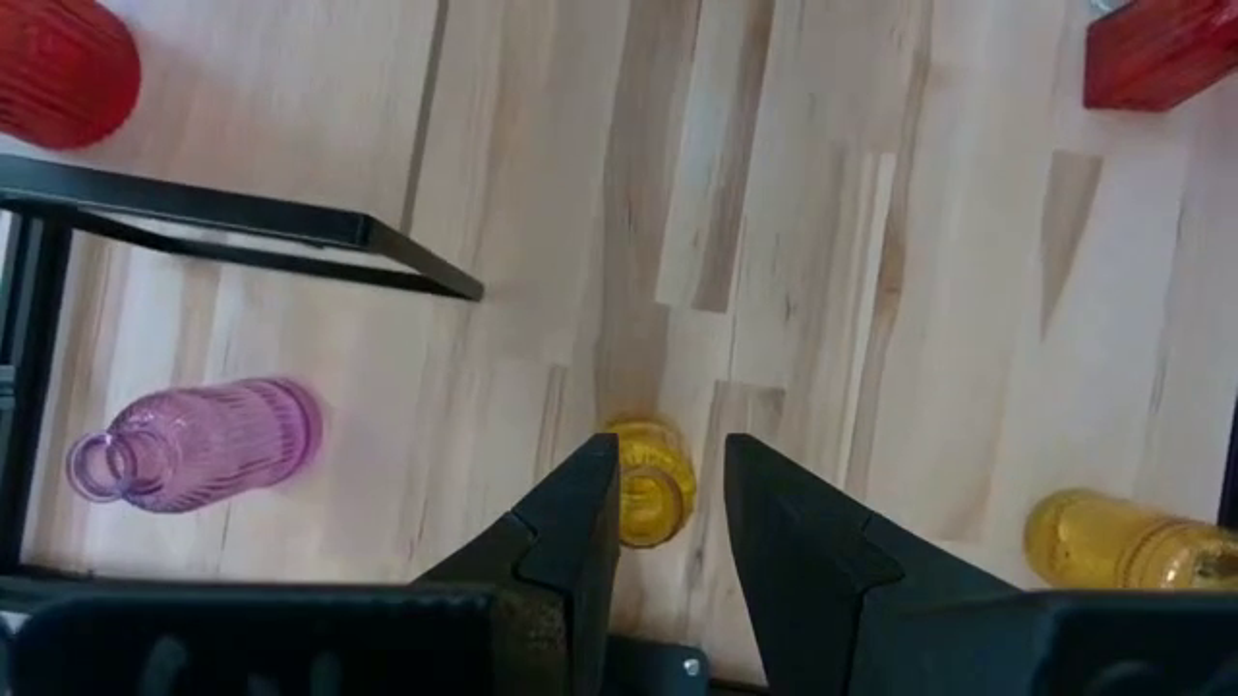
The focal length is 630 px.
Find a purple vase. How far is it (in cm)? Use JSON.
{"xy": [194, 443], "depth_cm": 29.1}
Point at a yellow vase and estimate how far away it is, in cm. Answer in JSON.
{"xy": [645, 482], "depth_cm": 27.8}
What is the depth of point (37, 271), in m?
0.373
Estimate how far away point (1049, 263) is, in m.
0.380
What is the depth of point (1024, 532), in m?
0.379
